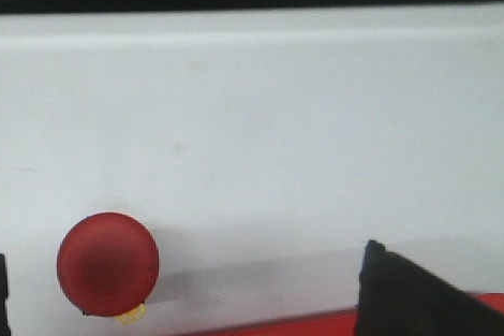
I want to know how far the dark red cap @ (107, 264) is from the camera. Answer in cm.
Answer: The dark red cap @ (107, 264) sits about 19.9 cm away.
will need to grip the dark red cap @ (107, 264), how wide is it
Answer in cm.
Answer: Roughly 3.8 cm.
